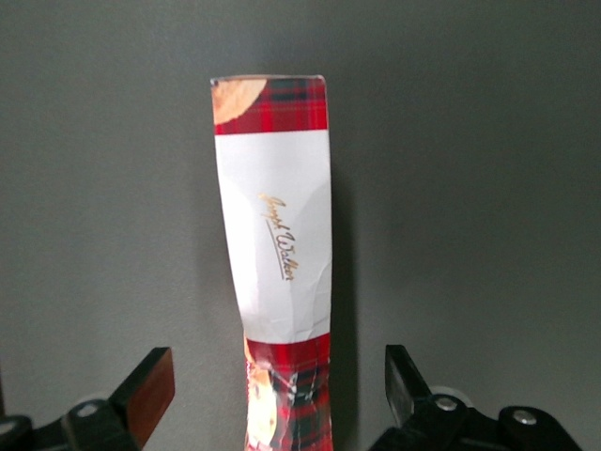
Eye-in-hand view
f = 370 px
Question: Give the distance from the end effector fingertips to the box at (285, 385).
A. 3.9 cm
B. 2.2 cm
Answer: A

